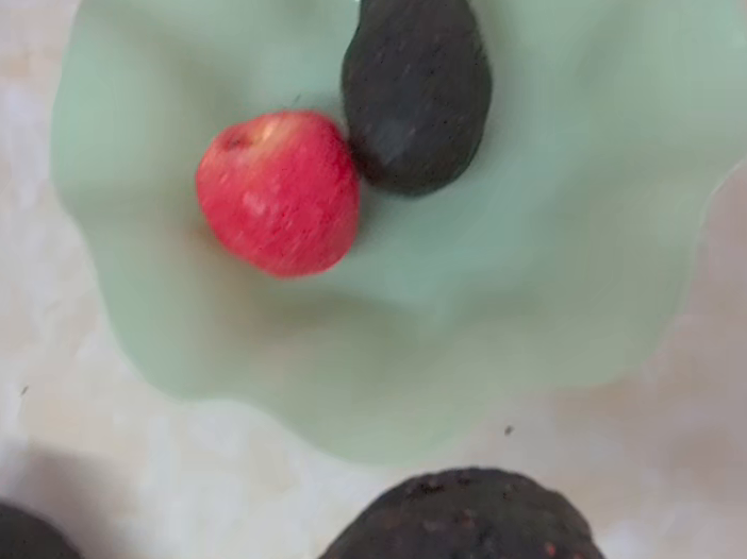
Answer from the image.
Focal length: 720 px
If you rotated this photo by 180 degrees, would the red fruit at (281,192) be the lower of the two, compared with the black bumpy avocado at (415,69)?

no

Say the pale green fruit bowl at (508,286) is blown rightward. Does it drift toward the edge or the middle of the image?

the edge

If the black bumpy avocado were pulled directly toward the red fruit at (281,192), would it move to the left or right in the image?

left

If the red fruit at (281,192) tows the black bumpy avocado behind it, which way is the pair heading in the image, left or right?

left

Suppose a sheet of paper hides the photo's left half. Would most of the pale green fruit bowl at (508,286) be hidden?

no

